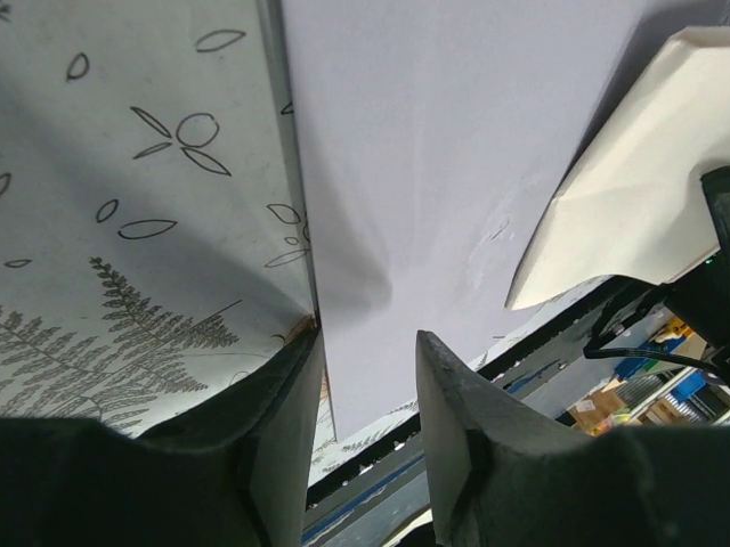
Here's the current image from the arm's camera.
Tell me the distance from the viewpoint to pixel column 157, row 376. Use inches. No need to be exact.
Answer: 5 inches
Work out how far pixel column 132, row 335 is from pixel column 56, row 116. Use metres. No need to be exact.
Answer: 0.05 metres
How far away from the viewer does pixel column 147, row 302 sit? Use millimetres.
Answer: 101 millimetres
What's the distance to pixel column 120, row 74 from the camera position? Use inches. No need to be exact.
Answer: 3 inches
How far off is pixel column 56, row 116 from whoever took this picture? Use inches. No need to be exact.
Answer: 3 inches
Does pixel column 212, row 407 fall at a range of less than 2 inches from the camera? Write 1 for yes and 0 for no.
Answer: 0
